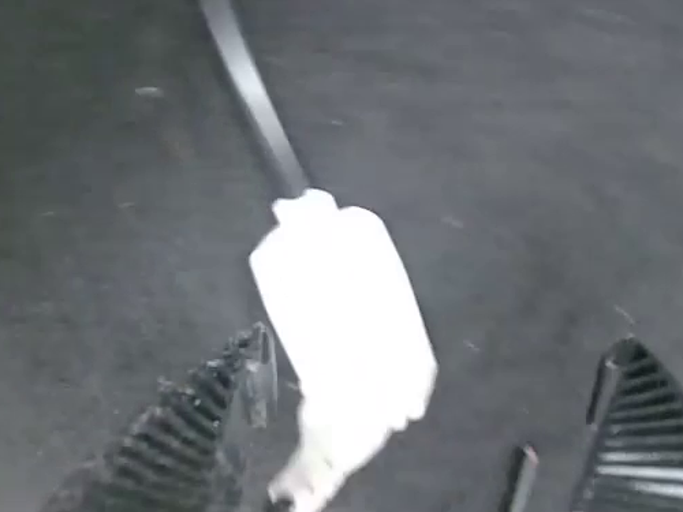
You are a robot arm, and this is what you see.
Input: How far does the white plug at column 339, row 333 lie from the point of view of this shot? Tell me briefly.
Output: Close to 7in.
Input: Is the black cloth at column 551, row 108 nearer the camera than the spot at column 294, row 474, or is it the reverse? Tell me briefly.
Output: It looks like the black cloth at column 551, row 108 is nearer.
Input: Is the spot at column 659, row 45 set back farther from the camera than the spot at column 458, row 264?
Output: No.
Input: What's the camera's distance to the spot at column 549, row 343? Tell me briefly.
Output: About 7in from the camera.
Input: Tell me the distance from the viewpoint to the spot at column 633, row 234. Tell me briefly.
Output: It's about 6in away.
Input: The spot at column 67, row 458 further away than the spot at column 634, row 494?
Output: Yes.
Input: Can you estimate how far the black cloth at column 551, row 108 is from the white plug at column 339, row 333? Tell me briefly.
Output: Roughly 3in in a straight line.
